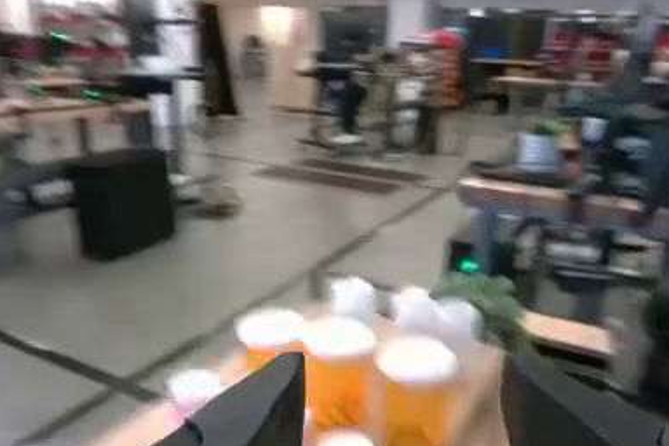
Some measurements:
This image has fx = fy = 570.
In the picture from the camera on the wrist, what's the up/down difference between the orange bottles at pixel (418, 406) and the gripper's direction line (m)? Around 0.133 metres down, I think.
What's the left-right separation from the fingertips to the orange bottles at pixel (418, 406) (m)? Close to 0.023 metres right.
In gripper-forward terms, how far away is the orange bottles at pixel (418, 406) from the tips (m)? About 0.202 metres, forward only.
